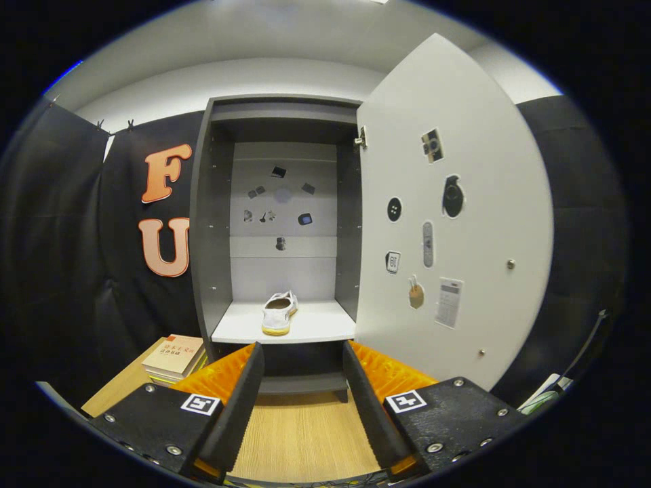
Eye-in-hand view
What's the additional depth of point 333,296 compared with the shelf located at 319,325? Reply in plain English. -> Along the optical axis, point 333,296 is offset behind the shelf located at 319,325 by 22.9 centimetres.
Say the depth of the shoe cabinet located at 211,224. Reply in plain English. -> The shoe cabinet located at 211,224 sits 48.6 centimetres from the camera.
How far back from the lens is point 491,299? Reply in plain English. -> The camera's distance to point 491,299 comes out to 16.2 centimetres.
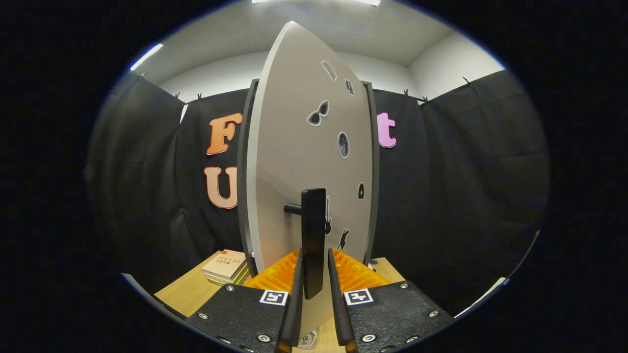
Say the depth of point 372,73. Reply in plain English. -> Point 372,73 sits 100.6 centimetres from the camera.
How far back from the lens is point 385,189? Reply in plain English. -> The camera's distance to point 385,189 comes out to 94.1 centimetres.
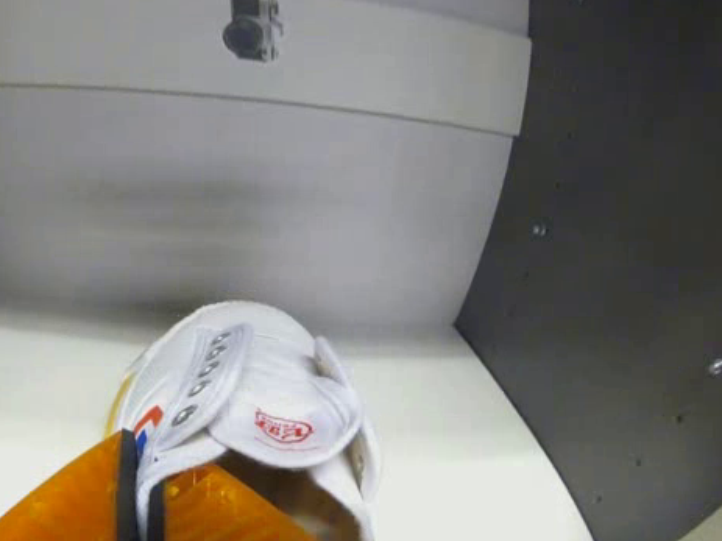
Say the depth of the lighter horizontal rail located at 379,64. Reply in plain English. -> The lighter horizontal rail located at 379,64 sits 26.9 centimetres from the camera.
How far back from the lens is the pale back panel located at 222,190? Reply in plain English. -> The camera's distance to the pale back panel located at 222,190 comes out to 27.7 centimetres.
